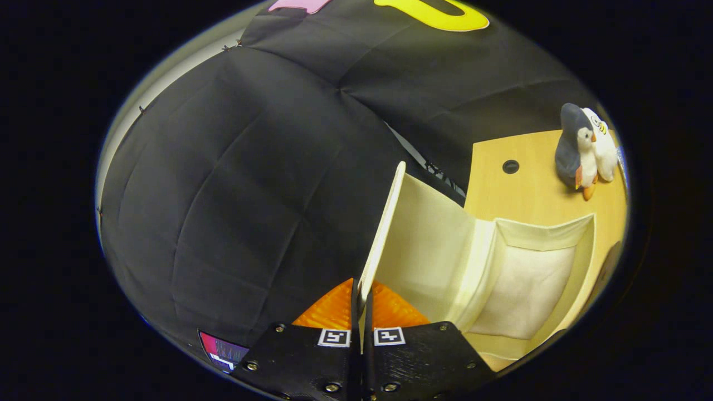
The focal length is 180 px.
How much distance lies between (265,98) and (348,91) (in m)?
0.343

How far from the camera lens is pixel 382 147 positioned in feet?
2.386

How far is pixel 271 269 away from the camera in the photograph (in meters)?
0.556

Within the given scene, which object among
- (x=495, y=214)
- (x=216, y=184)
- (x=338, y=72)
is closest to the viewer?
(x=495, y=214)

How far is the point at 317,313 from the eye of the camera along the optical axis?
86 millimetres

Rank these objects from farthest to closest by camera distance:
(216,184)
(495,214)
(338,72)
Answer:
1. (338,72)
2. (216,184)
3. (495,214)

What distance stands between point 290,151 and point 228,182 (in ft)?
0.817

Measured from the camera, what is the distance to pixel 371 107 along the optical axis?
2.210 ft

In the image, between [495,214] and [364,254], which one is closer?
[495,214]

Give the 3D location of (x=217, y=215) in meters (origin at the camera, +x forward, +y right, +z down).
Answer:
(0.464, -0.475, 0.028)

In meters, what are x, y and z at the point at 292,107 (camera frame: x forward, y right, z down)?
(0.547, -0.259, -0.426)

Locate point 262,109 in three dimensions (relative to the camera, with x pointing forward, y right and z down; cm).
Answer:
(50.0, -36.1, -41.1)

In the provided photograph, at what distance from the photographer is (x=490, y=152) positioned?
0.493 m

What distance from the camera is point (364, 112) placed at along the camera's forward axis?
0.677 metres

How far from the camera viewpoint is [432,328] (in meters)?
0.063

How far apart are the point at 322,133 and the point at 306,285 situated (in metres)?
0.656

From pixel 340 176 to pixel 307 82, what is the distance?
487mm

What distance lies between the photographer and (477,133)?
0.537 metres

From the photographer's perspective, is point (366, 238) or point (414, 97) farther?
point (366, 238)

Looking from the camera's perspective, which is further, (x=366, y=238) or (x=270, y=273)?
(x=366, y=238)

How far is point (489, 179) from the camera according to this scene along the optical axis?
1.490 feet

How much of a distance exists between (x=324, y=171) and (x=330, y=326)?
607mm

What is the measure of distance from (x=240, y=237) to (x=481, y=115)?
0.950 m
